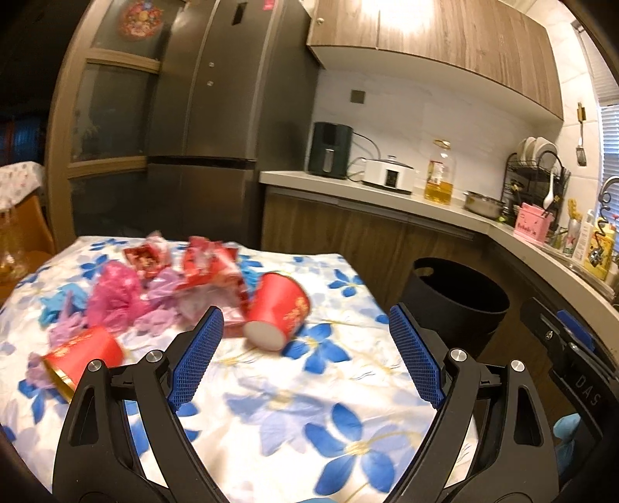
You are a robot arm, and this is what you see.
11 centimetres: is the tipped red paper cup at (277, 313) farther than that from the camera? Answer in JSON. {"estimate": true}
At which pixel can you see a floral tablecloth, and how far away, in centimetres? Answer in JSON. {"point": [294, 410], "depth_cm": 19.6}
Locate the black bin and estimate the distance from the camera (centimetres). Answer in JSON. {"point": [457, 306], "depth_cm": 29.3}
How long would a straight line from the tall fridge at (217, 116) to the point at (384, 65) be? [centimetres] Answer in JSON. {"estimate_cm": 97.2}
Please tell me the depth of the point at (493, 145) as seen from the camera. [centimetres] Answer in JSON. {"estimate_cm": 104.1}
